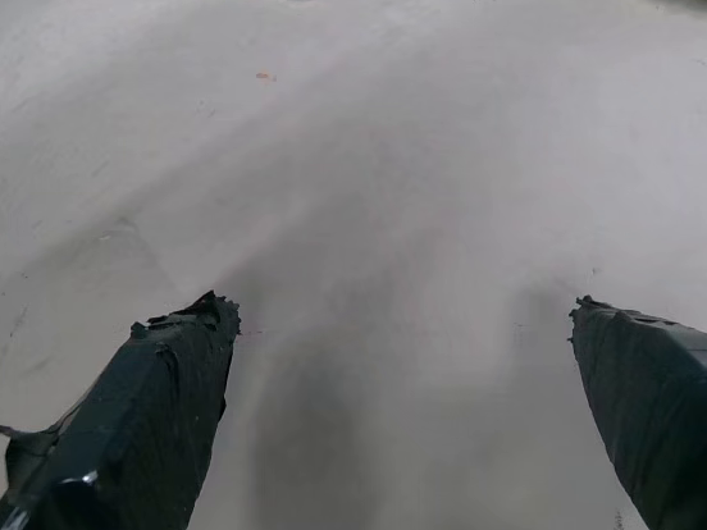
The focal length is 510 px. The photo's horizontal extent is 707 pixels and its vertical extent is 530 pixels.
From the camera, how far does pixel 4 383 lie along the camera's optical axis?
0.373 feet

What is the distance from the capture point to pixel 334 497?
9.5cm

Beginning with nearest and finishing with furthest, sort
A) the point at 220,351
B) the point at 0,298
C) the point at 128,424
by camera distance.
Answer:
1. the point at 128,424
2. the point at 220,351
3. the point at 0,298

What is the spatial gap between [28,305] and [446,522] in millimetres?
111

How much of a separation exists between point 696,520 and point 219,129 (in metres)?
0.14

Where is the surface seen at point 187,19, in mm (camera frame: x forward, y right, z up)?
(188, -61, 91)

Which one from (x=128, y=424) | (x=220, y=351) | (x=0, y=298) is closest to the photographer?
(x=128, y=424)

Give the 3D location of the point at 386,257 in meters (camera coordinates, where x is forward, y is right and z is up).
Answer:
(0.126, 0.008, 0.002)

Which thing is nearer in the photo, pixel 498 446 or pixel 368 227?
pixel 498 446

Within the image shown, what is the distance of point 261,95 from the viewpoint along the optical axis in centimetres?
16.3

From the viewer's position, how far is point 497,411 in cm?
10.2

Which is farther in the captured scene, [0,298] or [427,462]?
[0,298]

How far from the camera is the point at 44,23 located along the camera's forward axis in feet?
0.64

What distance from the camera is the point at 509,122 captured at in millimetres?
149

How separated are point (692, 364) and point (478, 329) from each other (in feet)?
0.17

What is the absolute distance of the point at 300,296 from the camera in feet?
0.40

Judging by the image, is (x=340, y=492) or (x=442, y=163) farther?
(x=442, y=163)

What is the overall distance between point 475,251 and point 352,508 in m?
0.07

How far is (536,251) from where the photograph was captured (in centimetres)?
12.5

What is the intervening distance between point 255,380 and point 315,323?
19mm

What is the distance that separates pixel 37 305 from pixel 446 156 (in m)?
0.11

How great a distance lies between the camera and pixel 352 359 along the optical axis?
112 millimetres

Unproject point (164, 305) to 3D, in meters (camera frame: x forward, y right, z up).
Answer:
(0.123, -0.046, -0.010)
